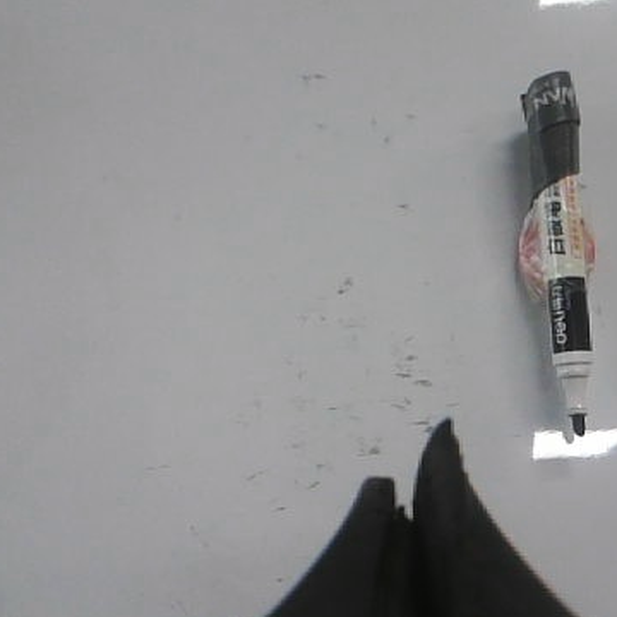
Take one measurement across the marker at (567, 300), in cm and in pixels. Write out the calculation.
Physical size ≈ 13.7 cm
Edges: (547, 75), (580, 436)
Apparent size = √((580 − 547)² + (436 − 75)²) = 363 px
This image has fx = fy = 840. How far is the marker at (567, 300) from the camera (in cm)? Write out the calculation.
Depth = focal length × physical size ÷ apparent size = 840 × 13.7 ÷ 363 = 31.7 cm
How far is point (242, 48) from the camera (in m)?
0.360
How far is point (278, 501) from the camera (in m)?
0.327
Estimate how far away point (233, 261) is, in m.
0.344
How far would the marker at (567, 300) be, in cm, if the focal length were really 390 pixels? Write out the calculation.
Depth = focal length × physical size ÷ apparent size = 390 × 13.7 ÷ 363 = 14.7 cm
